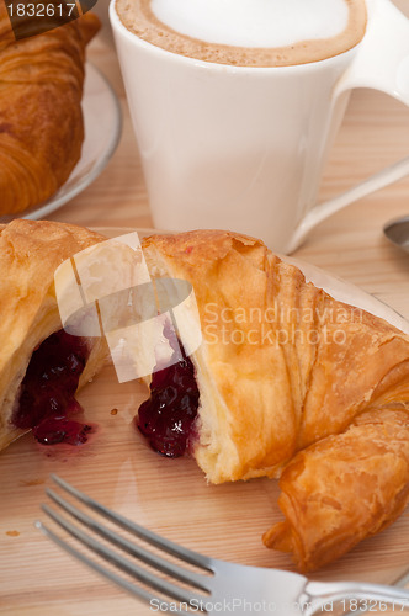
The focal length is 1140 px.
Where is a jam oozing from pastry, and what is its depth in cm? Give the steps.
Pixel: (170, 408)
Endpoints: (163, 455), (181, 345)
Size in the image = √((181 − 163)² + (455 − 345)²) = 111 px
True size ≈ 3.4 cm
Depth = focal length × true size / size in the image = 1140 × 3.4 / 111 = 34.9 cm
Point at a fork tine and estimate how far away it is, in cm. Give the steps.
Pixel: (125, 562)
Endpoints: (42, 508), (198, 601)
Size in the image = √((198 − 42)² + (601 − 508)²) = 182 px
True size ≈ 4.7 cm
Depth = focal length × true size / size in the image = 1140 × 4.7 / 182 = 29.4 cm
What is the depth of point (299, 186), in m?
0.41
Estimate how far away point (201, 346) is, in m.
0.33
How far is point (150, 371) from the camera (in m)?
0.36
